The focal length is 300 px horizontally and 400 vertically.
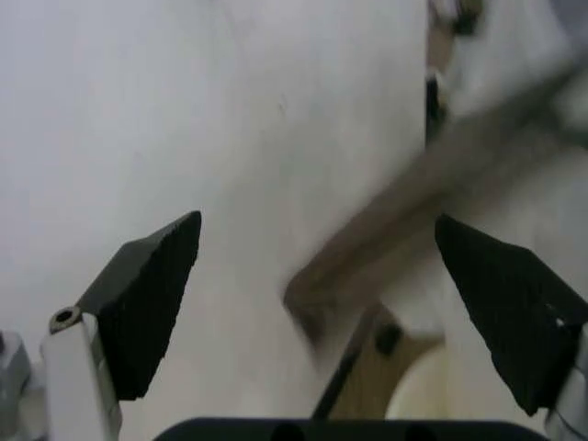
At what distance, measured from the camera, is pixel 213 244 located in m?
0.33

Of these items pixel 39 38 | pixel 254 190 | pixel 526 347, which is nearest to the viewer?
pixel 526 347

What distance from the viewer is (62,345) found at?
0.07 m

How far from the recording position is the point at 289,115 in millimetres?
385

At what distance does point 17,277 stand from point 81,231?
1.68 inches

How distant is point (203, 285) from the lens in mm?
328

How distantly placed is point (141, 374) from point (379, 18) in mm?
562

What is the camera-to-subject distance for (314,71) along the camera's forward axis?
1.340 feet

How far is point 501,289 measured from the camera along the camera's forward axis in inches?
3.46

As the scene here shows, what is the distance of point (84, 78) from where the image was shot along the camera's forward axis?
213 millimetres

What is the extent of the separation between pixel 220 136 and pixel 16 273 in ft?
0.60

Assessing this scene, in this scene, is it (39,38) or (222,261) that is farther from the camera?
(222,261)

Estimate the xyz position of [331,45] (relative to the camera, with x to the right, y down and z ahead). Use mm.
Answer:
(61, -192, 427)

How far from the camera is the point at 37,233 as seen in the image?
20.8 centimetres

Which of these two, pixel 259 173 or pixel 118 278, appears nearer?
pixel 118 278

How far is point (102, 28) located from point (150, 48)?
35 mm

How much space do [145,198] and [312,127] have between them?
0.25 metres

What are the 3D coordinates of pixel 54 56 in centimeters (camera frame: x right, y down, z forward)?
(-15.6, -8.4, 19.9)

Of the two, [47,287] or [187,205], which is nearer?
[47,287]

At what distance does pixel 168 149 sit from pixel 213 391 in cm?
22.8

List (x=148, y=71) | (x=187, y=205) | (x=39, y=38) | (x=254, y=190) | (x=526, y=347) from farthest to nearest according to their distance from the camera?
(x=254, y=190), (x=187, y=205), (x=148, y=71), (x=39, y=38), (x=526, y=347)

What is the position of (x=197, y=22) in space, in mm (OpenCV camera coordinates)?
(-83, -137, 269)

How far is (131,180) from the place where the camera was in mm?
250
